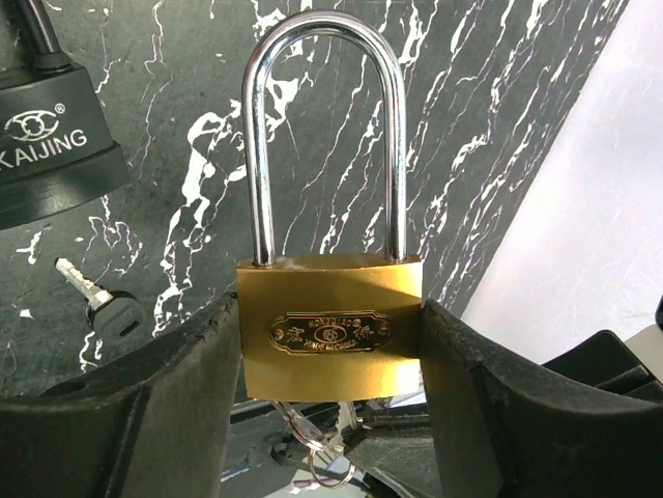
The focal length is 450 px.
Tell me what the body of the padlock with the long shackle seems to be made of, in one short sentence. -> It seems to be made of brass or a brass-coloured metal.
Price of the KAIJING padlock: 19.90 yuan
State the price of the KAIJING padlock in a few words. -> 19.90 yuan
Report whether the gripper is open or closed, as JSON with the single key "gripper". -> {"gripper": "open"}
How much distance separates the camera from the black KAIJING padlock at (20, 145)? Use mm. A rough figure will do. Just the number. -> 156
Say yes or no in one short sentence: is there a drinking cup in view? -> No, there is no drinking cup in view.
